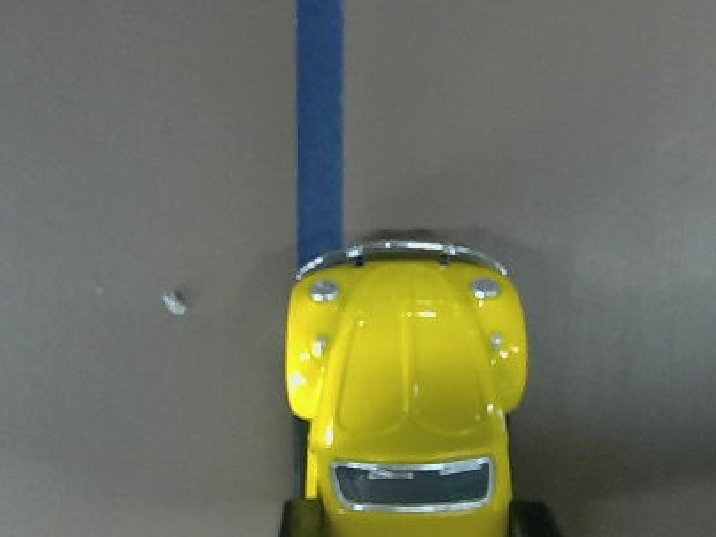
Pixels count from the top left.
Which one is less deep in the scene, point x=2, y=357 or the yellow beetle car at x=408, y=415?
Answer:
Closer: the yellow beetle car at x=408, y=415
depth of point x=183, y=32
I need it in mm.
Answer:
About 173 mm from the camera.
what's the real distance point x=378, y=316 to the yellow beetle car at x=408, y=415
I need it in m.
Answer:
Straight line: 0.019 m.
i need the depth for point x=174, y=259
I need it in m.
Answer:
Maybe 0.179 m.
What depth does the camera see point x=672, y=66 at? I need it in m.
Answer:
About 0.174 m.
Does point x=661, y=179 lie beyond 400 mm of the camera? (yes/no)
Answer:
No.
